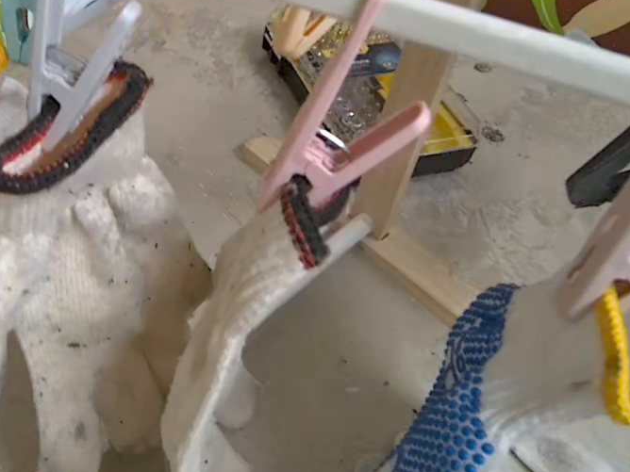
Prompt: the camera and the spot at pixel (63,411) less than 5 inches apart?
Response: No

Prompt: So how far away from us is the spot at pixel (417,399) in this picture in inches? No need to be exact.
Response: Around 16 inches

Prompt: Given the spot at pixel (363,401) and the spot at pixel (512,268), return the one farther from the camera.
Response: The spot at pixel (512,268)

